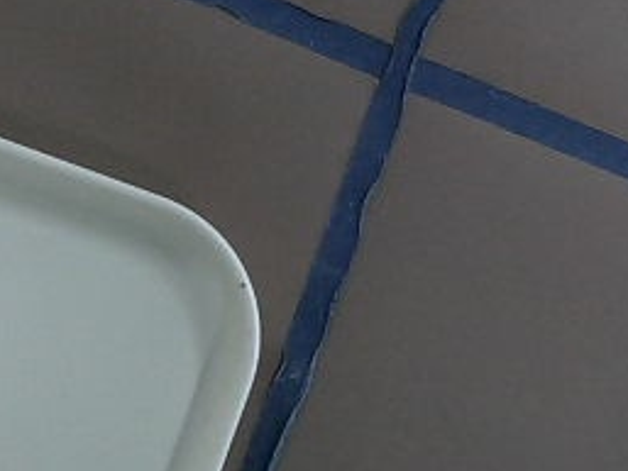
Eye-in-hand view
The distance between the lens and the point at (467, 298) is 297 millimetres.
In the real scene, the point at (489, 196) and the point at (367, 108) are separated by 40 millimetres, point to point.
In this image, the depth of the point at (69, 281) is roughly 274 millimetres.
